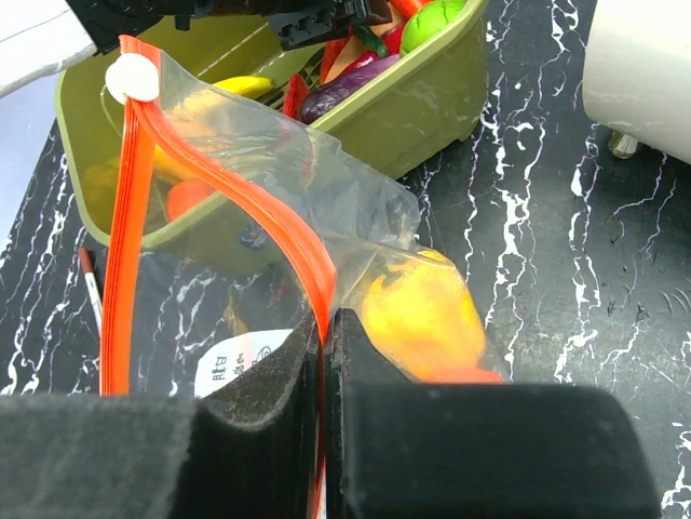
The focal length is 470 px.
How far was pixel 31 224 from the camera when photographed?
68.2 centimetres

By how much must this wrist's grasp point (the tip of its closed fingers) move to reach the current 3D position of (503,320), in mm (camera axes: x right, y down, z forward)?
(143, 34, 253)

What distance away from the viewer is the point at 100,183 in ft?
1.473

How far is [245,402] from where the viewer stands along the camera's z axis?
77mm

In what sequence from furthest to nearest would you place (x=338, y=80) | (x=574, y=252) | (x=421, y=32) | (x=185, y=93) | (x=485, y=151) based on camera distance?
(x=485, y=151), (x=338, y=80), (x=574, y=252), (x=421, y=32), (x=185, y=93)

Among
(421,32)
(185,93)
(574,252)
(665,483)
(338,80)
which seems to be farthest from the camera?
(338,80)

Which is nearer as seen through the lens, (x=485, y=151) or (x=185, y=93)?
(x=185, y=93)

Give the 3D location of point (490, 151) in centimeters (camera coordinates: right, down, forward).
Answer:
(14.2, -10.5, 45.4)

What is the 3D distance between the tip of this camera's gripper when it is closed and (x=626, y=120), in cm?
28.9

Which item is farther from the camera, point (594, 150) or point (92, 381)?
point (92, 381)

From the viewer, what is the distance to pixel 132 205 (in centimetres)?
16.2

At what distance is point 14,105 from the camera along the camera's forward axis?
0.721m

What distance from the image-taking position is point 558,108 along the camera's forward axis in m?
0.442

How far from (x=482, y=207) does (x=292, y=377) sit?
38.5cm

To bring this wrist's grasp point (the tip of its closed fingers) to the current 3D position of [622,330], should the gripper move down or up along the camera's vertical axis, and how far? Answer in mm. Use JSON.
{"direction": "down", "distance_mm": 38}

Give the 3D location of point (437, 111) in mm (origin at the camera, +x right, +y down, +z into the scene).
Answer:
(76, -122, 386)

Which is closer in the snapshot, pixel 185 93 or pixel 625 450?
pixel 625 450

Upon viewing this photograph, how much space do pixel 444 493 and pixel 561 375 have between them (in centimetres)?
39.0

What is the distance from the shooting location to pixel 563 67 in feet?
1.485

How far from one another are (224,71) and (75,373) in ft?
1.328

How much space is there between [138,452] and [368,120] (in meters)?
0.340

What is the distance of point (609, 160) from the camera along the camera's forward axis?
410 mm

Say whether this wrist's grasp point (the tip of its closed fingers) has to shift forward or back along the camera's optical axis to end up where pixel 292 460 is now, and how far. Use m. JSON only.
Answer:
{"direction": "back", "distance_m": 0.072}

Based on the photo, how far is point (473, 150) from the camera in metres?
0.461

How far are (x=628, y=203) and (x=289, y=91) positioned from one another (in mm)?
327

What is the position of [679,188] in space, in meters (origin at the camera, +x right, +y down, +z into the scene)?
(0.278, -0.059, 0.382)

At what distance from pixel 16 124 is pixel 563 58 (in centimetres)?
77.0
